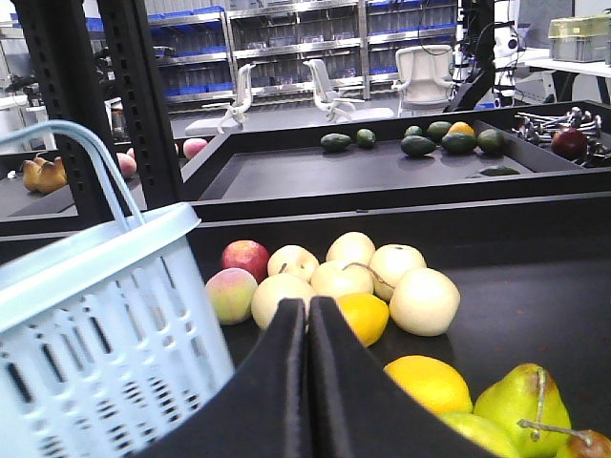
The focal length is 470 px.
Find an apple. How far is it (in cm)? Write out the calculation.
Position in the image: (230, 290)
Opposite edges: (223, 269), (245, 319)
Size in pixels = √((245 − 223)² + (319 − 269)²) = 55 px
Actual size ≈ 7.6 cm
Distance = focal length × actual size ÷ size in pixels = 470 × 7.6 ÷ 55 = 64.9 cm
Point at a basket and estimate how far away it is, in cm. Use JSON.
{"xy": [113, 348], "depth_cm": 30.8}
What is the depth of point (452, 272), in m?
0.723
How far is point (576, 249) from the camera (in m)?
0.745
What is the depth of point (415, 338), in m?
0.576
